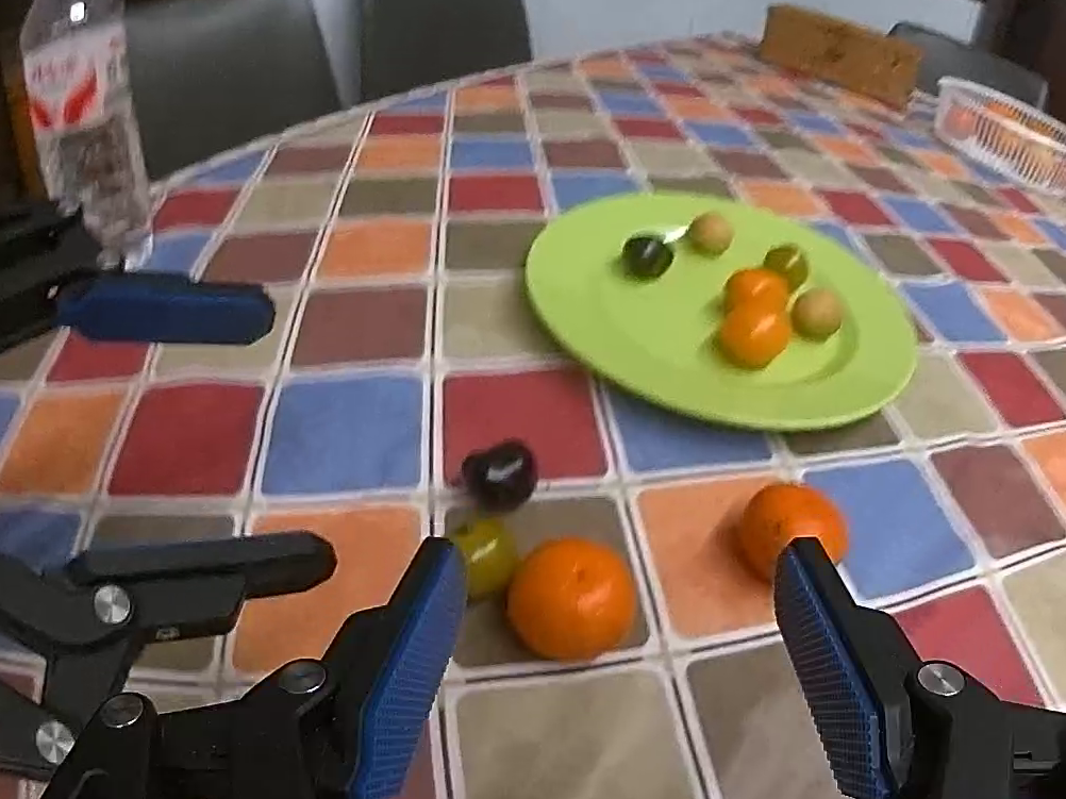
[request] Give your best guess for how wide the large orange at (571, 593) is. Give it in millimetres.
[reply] Around 39 mm.
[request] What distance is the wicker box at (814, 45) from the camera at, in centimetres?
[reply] Around 90 cm.
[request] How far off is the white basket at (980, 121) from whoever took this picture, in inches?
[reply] Around 29 in.
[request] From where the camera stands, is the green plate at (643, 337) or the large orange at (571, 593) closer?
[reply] The large orange.
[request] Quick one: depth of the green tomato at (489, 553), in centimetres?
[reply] Around 20 cm.
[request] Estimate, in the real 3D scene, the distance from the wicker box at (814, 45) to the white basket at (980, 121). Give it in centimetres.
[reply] Around 30 cm.
